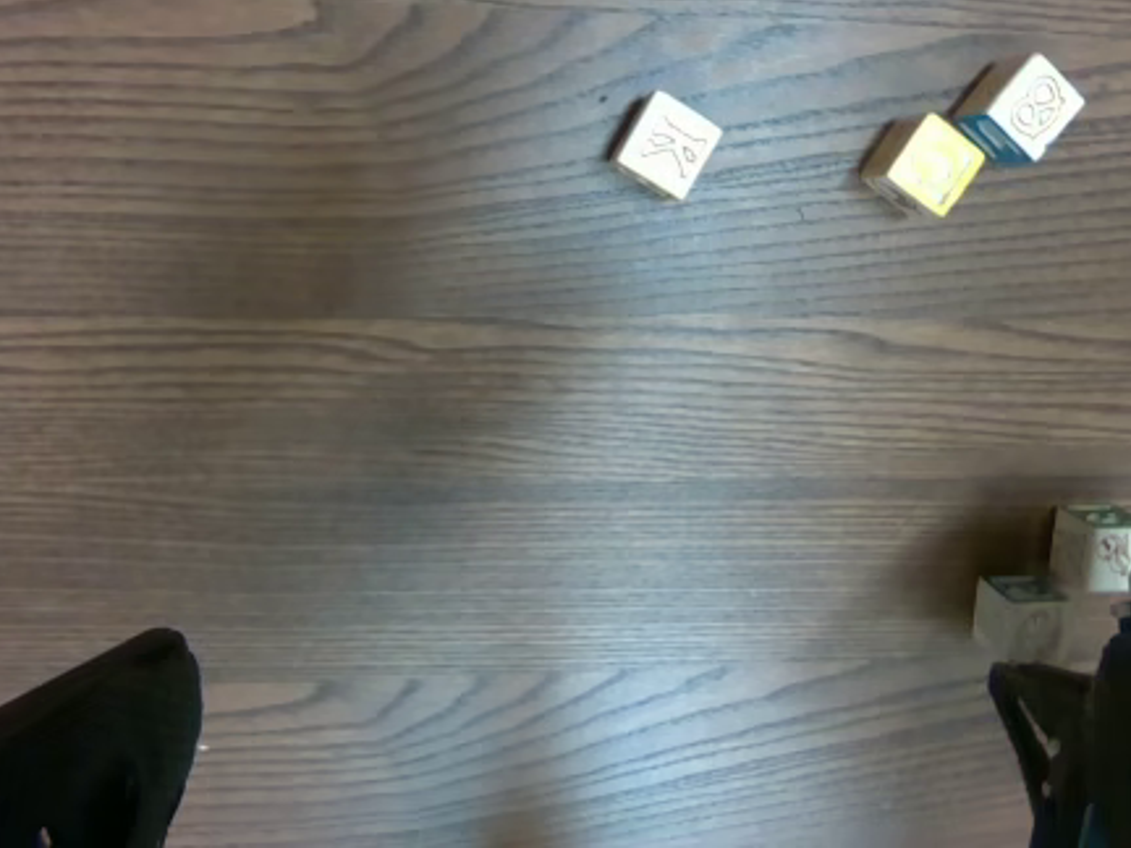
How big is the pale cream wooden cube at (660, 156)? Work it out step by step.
Real size: about 3.2 cm
Edge pixels: (644, 184), (688, 109)
Size in the image = sqrt((688 - 644)^2 + (184 - 109)^2) = 87 px
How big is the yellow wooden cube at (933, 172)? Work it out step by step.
Real size: about 3.7 cm
Edge pixels: (886, 137), (962, 194)
Size in the image = sqrt((962 - 886)^2 + (194 - 137)^2) = 95 px
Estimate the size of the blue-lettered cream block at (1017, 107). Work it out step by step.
Real size: about 3.8 cm
Edge pixels: (985, 75), (1051, 141)
Size in the image = sqrt((1051 - 985)^2 + (141 - 75)^2) = 93 px
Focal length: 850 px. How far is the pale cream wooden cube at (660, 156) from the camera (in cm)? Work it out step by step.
Depth = focal length * real size / size in the image = 850 * 3.2 / 87 = 31.3 cm
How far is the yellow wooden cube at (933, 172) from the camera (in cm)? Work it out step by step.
Depth = focal length * real size / size in the image = 850 * 3.7 / 95 = 33.1 cm
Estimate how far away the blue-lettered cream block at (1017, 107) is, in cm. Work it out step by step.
Depth = focal length * real size / size in the image = 850 * 3.8 / 93 = 34.7 cm
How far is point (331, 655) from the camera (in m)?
0.371
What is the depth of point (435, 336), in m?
0.348
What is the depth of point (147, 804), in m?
0.084
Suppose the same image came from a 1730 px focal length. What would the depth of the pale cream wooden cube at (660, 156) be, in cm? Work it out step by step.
Depth = focal length * real size / size in the image = 1730 * 3.2 / 87 = 63.6 cm
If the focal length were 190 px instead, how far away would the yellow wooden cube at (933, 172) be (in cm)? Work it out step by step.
Depth = focal length * real size / size in the image = 190 * 3.7 / 95 = 7.4 cm
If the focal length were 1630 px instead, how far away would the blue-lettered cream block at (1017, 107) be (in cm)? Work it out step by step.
Depth = focal length * real size / size in the image = 1630 * 3.8 / 93 = 66.6 cm
